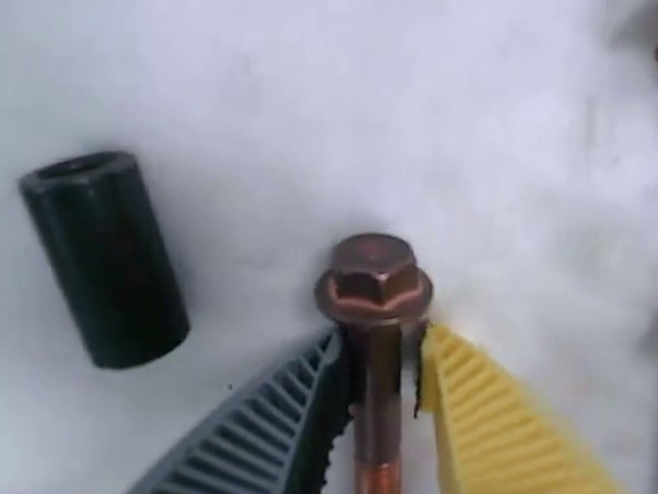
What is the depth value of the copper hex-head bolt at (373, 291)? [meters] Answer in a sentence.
The estimated depth of the copper hex-head bolt at (373, 291) from the camera is 0.105 meters.
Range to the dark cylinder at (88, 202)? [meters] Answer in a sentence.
The dark cylinder at (88, 202) sits 0.102 meters from the camera.
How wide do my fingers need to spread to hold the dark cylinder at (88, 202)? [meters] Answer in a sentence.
To fit around the dark cylinder at (88, 202), the fingers should spread 0.019 meters.
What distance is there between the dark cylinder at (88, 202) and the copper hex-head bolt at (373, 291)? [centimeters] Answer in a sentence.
The segment joining the dark cylinder at (88, 202) and the copper hex-head bolt at (373, 291) has a length of 5.0 centimeters.
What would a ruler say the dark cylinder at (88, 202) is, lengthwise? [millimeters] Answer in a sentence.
Measured along its longest side, the dark cylinder at (88, 202) is about 39 millimeters.
